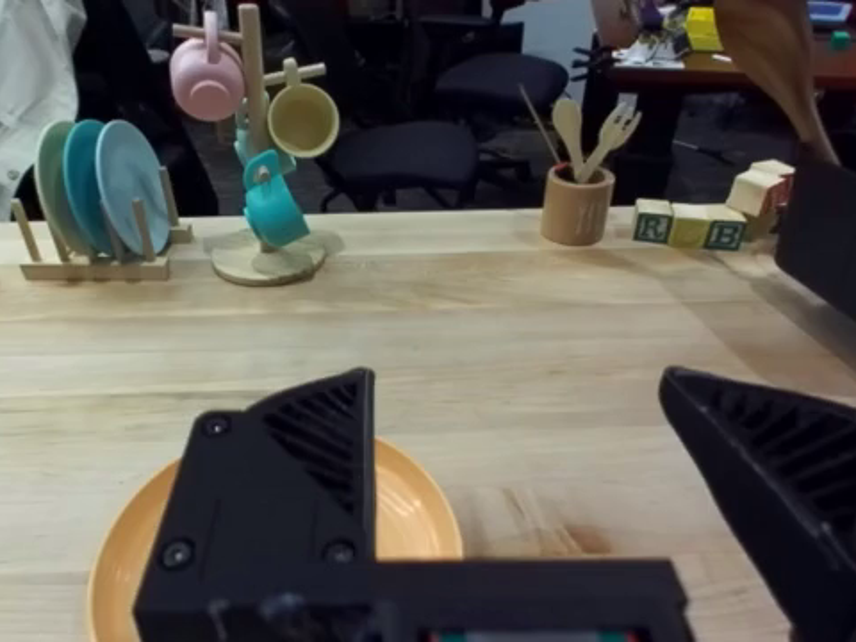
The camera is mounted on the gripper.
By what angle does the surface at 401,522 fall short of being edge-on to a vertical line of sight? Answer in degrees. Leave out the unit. 89
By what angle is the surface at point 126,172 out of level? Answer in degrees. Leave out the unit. 69
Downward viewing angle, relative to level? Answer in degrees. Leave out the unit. 38
